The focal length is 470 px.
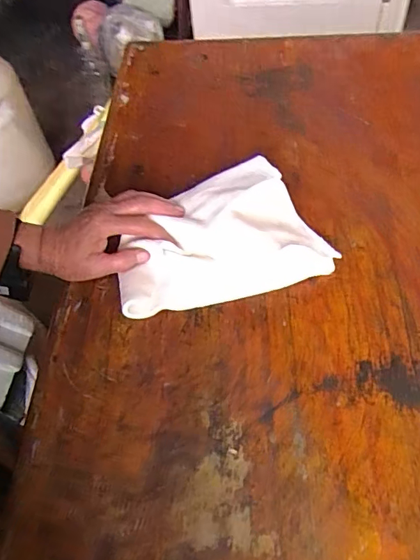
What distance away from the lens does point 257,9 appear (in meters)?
2.227

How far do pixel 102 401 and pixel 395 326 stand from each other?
279mm

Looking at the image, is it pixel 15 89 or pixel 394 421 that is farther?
pixel 15 89

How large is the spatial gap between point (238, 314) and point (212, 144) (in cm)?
26.2

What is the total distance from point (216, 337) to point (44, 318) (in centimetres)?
130.3

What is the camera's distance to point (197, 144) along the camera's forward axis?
61.8 centimetres

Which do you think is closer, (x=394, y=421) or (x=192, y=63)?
(x=394, y=421)

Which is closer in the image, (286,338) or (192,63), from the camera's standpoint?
(286,338)

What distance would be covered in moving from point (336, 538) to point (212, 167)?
413 millimetres

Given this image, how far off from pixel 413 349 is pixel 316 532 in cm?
18.3

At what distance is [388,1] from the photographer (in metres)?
2.212

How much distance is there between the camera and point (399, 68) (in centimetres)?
69.9

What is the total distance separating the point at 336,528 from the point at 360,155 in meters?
0.427

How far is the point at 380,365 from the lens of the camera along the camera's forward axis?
1.367ft

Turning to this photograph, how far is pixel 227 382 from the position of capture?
1.370 ft

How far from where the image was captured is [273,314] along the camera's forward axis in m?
0.454

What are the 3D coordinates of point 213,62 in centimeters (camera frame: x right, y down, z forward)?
(0.7, -33.9, 74.4)

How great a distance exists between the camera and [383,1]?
7.264ft

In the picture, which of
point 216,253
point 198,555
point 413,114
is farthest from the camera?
point 413,114

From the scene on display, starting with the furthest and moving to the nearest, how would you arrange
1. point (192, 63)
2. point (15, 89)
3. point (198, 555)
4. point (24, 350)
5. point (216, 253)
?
1. point (15, 89)
2. point (24, 350)
3. point (192, 63)
4. point (216, 253)
5. point (198, 555)

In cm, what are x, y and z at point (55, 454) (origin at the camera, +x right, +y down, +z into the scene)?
(-12.8, 14.4, 39.3)

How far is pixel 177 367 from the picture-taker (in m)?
0.429

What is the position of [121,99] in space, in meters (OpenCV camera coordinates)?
(-0.126, -0.258, 0.687)
